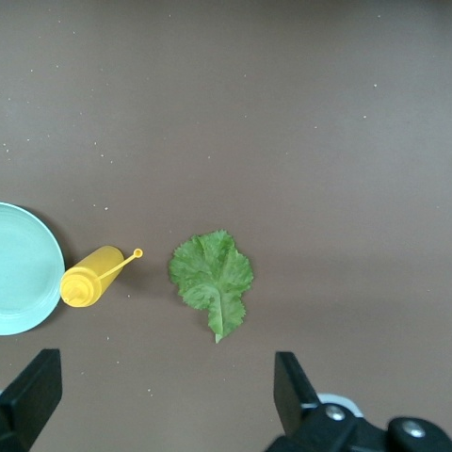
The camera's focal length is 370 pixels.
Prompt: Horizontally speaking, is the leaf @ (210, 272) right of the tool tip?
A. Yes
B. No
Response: A.

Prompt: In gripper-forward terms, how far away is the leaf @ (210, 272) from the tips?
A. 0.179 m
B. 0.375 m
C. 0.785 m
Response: B.

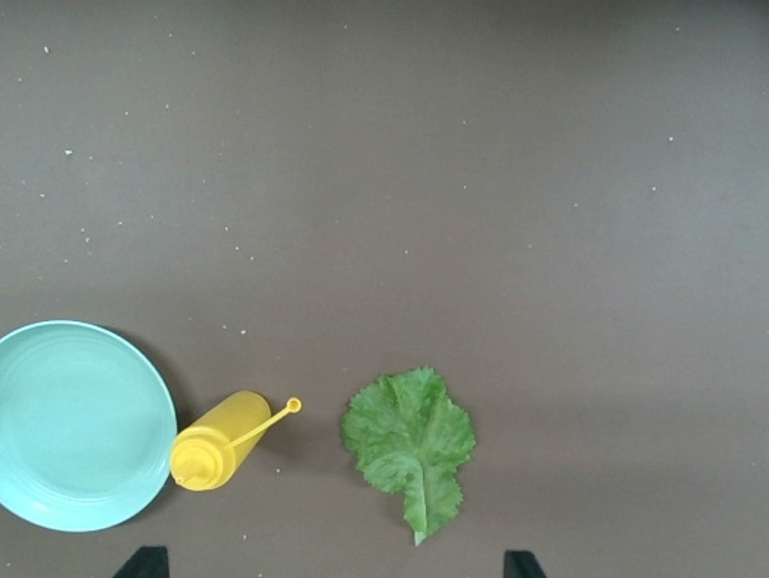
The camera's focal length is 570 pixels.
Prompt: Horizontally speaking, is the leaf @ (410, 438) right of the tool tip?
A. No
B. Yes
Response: B.

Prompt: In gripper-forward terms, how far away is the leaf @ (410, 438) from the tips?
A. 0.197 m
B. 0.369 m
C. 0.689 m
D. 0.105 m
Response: B.

